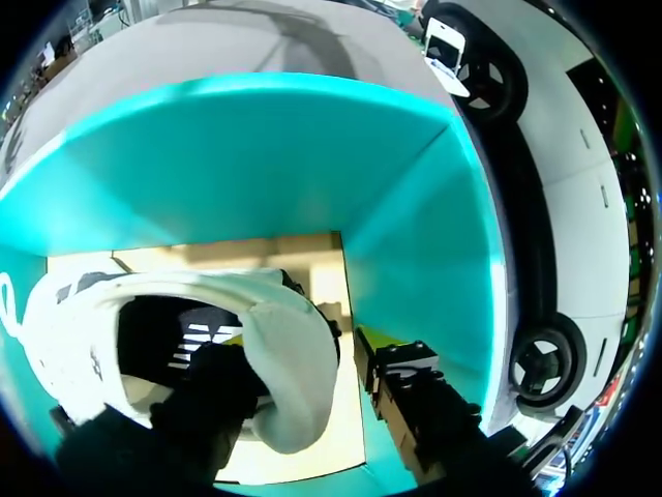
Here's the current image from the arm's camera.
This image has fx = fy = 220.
I need to know which is nearer the camera, pixel (337,172) or pixel (336,141). pixel (336,141)
What is the depth value of pixel (471,260)? Answer in cm. 6.5 centimeters
Could you figure out which of pixel (489,168) and pixel (401,215) is farther away? pixel (489,168)
How far is pixel (471,260) away from pixel (401,215)? Answer in cm. 4.6 centimeters
Check which of pixel (465,378) and pixel (287,236) is farther from the camera. pixel (287,236)
From pixel (337,172), how far is pixel (336,141)? Answer in cm. 2.2 centimeters
